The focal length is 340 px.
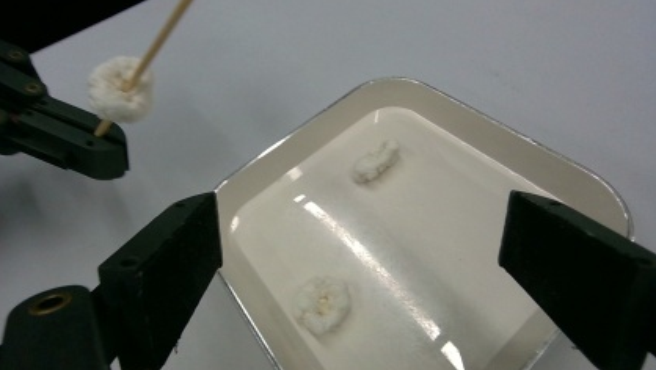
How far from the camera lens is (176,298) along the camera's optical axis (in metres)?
0.068

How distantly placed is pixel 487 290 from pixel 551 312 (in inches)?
2.56

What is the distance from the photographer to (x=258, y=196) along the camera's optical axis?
0.194 metres

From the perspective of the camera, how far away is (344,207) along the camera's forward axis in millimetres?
178

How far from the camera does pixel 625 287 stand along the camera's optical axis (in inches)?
2.39

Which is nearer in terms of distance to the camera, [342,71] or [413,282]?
[413,282]

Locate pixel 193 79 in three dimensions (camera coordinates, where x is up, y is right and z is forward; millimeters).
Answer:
(88, -111, 283)

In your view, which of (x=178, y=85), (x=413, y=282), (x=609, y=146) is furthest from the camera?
(x=178, y=85)

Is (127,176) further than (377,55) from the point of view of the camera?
No

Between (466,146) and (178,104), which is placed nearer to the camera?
(466,146)

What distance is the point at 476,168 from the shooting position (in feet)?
0.578

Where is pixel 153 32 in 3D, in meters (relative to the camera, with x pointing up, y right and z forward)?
(0.157, -0.179, 0.347)

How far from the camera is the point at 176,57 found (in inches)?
12.19

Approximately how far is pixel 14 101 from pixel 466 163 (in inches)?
8.53

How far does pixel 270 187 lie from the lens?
196 mm

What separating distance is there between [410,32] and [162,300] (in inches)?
10.28

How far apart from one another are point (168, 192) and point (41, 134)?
78 millimetres

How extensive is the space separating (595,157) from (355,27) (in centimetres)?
19.7

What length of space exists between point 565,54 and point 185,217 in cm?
24.8

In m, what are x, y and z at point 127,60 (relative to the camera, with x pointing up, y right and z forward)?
(0.046, -0.073, 0.124)

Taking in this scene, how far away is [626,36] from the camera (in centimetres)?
21.3

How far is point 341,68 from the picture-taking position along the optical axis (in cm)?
25.3

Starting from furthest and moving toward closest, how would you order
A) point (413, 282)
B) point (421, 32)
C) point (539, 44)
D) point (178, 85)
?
point (178, 85) → point (421, 32) → point (539, 44) → point (413, 282)
